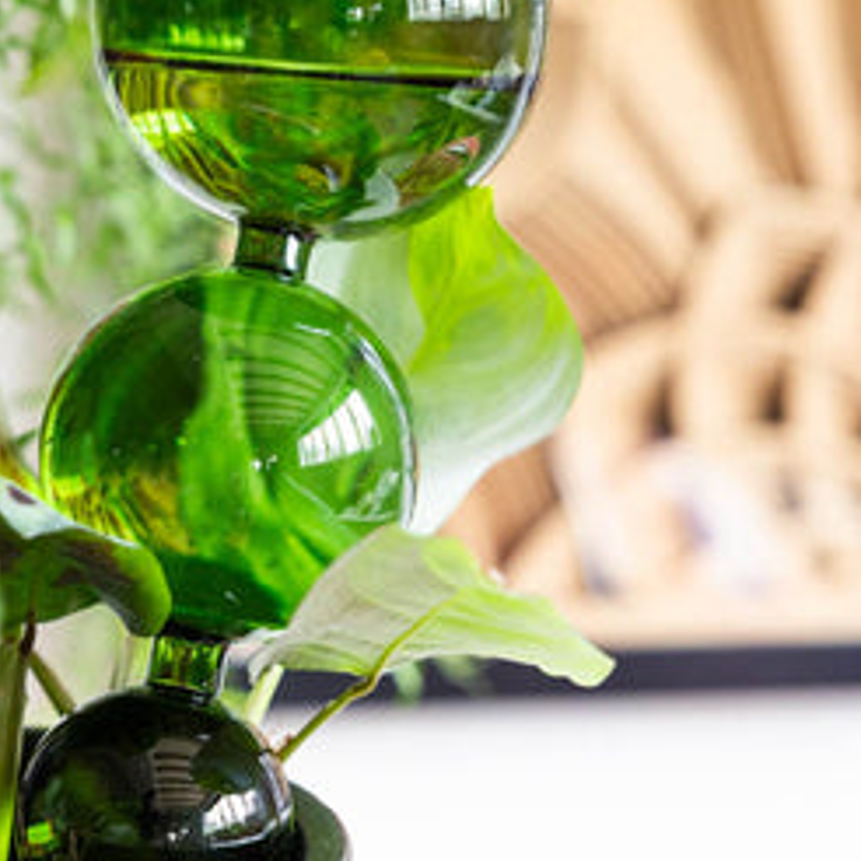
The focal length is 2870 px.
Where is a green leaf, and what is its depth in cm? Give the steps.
Position in the image: (421, 617)
Endpoints: (299, 607), (607, 656)
Span in the image = √((607 − 299)² + (656 − 607)²) = 312 px
True span ≈ 5.3 cm
Depth = focal length × true span ÷ span in the image = 2870 × 5.3 ÷ 312 = 48.8 cm
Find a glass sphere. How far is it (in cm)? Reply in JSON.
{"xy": [320, 15], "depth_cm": 50.1}
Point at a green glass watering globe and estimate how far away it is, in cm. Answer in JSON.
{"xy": [250, 376], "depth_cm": 50.8}
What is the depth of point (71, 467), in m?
0.518
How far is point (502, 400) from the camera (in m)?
0.588
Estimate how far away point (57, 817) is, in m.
0.515
